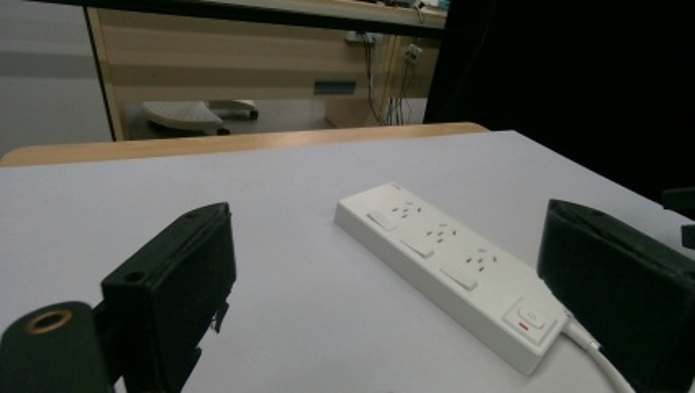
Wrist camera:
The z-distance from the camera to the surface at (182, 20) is 125.7 centimeters.
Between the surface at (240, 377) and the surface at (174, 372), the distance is 17.6 centimeters.
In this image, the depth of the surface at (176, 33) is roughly 127.0 centimeters.
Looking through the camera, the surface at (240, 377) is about 22.0 centimeters away.
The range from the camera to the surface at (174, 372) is 6.7 centimeters.
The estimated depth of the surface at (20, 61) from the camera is 110.0 centimeters.
